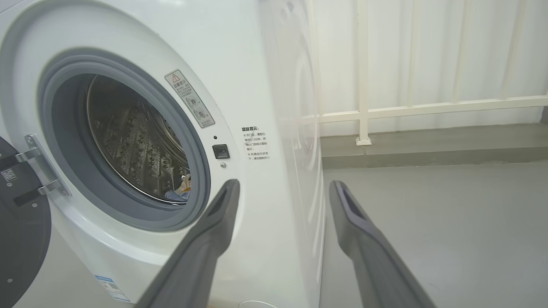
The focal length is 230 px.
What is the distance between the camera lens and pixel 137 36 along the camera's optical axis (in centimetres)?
26.6

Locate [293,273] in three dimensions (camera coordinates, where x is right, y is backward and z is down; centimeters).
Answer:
(3.2, -37.7, 19.8)

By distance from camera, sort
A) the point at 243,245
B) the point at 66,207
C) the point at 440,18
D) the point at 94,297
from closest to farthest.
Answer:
the point at 243,245
the point at 66,207
the point at 94,297
the point at 440,18

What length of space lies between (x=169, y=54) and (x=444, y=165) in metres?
1.057

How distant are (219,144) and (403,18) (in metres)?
0.937

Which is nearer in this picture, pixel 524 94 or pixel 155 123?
pixel 155 123

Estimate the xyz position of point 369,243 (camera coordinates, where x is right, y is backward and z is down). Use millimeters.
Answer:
(29, -68, 27)

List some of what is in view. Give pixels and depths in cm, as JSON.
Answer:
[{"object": "white railing", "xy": [361, 76], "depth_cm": 92.8}]

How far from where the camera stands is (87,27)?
0.274 meters

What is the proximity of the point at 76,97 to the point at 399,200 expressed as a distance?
931 mm

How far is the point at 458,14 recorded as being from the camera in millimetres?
792

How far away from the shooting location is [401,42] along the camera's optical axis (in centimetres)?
88.1

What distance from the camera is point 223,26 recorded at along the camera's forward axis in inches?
8.95

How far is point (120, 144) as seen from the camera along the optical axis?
596 millimetres

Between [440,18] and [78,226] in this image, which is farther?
[440,18]

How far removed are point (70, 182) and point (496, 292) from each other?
931 millimetres

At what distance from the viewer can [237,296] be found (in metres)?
0.448

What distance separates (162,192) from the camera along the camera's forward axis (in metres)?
0.570
